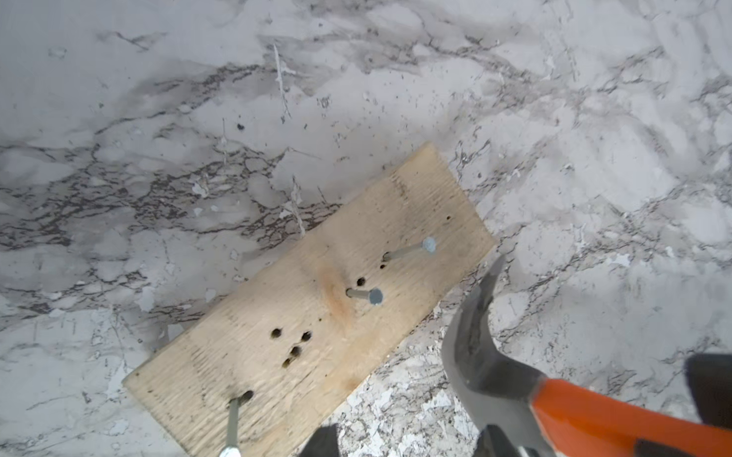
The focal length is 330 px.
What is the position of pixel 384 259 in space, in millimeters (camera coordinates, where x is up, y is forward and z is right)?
(-17, 192, 11)

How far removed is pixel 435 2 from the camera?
275 mm

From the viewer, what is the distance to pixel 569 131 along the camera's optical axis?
30.0 cm

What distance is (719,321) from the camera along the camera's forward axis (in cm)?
33.2

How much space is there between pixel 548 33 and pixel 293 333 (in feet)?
1.085

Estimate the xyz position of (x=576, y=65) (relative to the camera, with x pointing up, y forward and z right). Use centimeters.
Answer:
(14.6, 31.2, 20.4)

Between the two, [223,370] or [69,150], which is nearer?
[223,370]

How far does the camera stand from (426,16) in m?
0.271

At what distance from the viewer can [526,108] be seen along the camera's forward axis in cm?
28.9

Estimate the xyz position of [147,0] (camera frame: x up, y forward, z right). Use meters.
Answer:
(0.124, 0.219, -0.126)

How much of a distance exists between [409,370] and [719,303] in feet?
1.272

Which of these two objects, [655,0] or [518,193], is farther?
[655,0]

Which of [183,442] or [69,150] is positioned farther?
[69,150]

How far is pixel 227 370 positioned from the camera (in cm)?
16.9

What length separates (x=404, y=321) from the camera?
0.194 meters

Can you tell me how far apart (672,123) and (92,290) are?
52.8 centimetres

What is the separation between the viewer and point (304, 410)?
17.5cm

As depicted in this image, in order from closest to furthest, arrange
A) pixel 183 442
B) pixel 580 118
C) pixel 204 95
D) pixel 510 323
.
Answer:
pixel 183 442 → pixel 204 95 → pixel 510 323 → pixel 580 118

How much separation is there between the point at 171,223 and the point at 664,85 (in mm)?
487

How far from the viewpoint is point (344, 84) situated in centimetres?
24.6

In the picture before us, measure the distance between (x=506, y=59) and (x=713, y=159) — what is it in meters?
0.302

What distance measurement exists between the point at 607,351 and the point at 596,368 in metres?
0.021

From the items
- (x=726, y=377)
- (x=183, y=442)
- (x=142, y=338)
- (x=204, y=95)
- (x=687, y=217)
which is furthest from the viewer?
(x=687, y=217)
